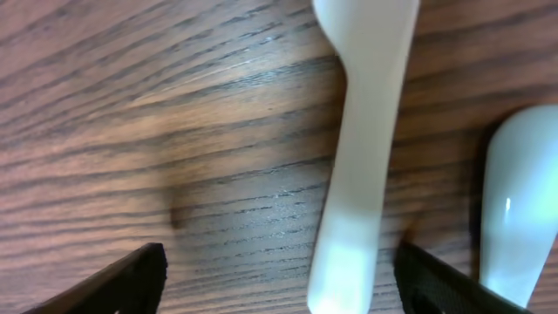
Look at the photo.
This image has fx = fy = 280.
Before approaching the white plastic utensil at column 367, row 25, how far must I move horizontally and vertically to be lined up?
The move is 0.9 inches right and 2.8 inches up.
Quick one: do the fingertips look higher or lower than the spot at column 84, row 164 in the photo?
In the photo, the fingertips appear lower than the spot at column 84, row 164.
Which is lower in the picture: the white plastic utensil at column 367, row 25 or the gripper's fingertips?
In the picture, the gripper's fingertips appear lower than the white plastic utensil at column 367, row 25.
